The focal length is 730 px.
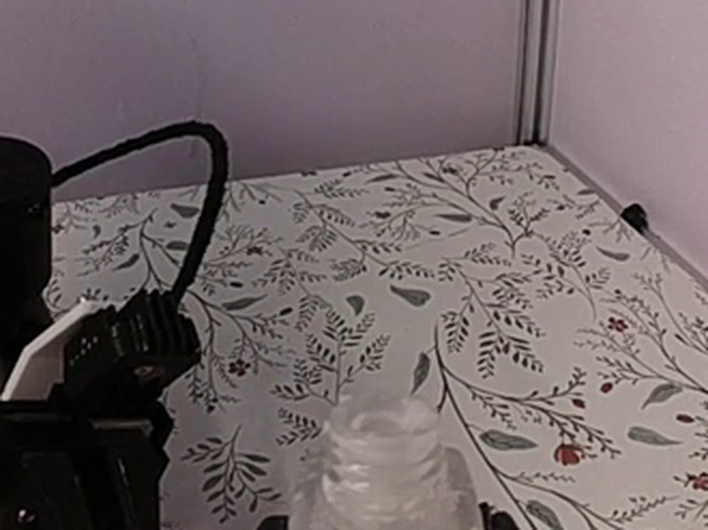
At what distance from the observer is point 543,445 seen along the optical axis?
0.38 m

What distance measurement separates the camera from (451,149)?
2.561 ft

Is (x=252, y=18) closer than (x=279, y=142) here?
Yes

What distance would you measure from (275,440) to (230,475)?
0.112 ft

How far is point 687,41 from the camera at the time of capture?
0.51 metres

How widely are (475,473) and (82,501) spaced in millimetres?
202

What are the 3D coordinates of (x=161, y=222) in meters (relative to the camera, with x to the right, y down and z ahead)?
(-0.162, -0.034, 0.603)

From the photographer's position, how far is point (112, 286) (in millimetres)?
522

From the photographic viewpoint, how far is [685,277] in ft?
1.68

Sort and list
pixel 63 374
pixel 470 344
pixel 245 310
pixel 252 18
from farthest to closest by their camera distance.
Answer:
pixel 252 18, pixel 245 310, pixel 470 344, pixel 63 374

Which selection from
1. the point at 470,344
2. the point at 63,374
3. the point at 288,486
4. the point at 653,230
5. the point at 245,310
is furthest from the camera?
the point at 653,230

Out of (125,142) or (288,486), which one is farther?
(125,142)

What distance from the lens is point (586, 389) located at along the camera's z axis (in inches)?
16.52

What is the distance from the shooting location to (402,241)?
1.873 ft

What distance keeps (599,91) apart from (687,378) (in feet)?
1.09

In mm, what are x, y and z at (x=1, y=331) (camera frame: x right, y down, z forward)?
(-160, 34, 307)

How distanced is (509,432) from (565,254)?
0.20 m

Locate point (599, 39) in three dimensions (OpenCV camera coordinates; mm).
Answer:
(231, -208, 635)

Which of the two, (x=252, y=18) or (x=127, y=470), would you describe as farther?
(x=252, y=18)

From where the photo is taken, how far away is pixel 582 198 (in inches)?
24.74

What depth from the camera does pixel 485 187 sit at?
652 mm

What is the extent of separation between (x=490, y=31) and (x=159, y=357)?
23.38 inches

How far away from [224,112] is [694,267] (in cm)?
45.6
